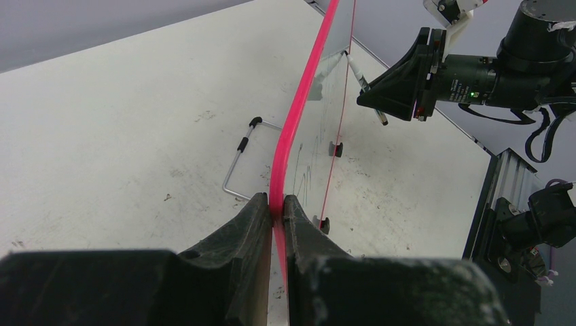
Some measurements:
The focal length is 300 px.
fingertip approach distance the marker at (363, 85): 27.1 cm.
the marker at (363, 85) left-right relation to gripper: Right.
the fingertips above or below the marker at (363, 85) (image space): Below.
